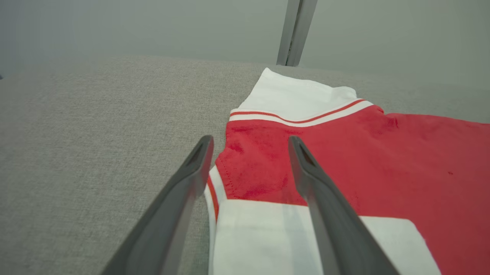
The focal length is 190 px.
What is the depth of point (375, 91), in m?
0.267
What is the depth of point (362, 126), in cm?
19.1
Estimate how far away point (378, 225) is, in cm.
12.7
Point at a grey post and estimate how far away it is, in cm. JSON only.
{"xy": [298, 32], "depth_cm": 55.7}
